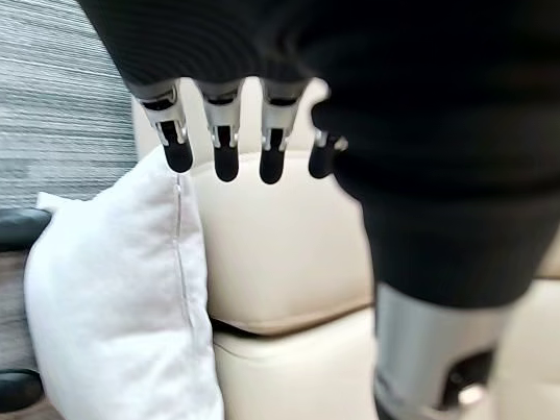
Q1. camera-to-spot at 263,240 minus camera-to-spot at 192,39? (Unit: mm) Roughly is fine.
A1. 308mm

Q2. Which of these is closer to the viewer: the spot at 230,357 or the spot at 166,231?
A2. the spot at 166,231

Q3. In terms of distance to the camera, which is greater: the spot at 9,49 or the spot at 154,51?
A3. the spot at 9,49

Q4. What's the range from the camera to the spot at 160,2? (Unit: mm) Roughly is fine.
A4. 75mm

